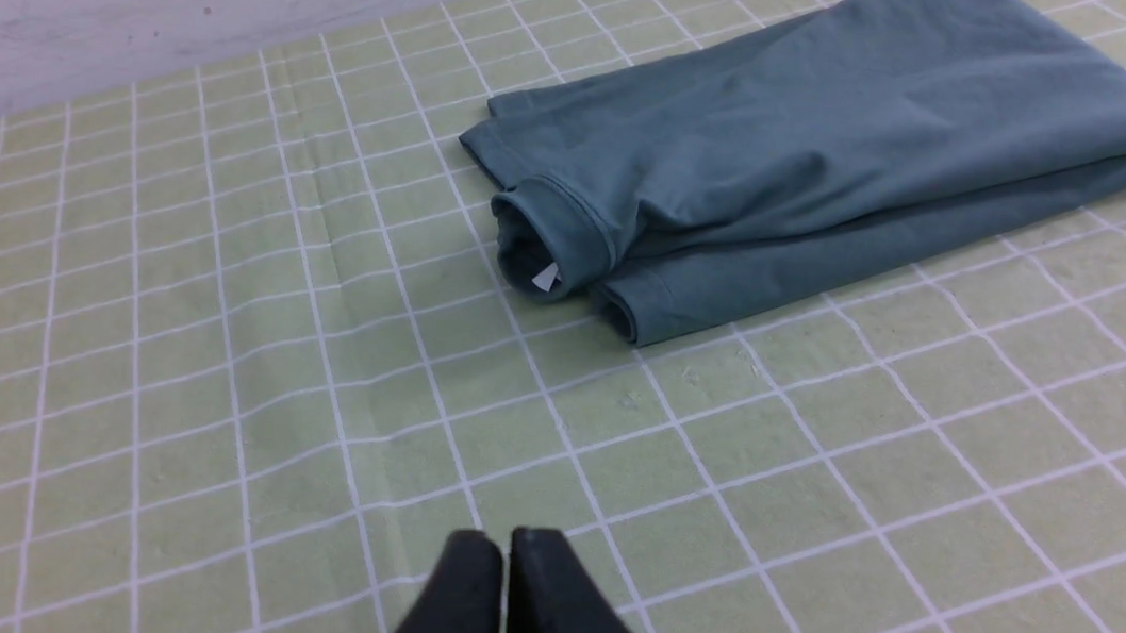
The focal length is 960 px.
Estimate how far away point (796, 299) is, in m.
0.454
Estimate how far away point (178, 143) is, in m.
0.646
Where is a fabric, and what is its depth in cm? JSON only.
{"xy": [741, 173], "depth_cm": 45.4}
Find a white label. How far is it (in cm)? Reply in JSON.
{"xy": [547, 278], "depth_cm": 44.4}
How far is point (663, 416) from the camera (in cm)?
41.9
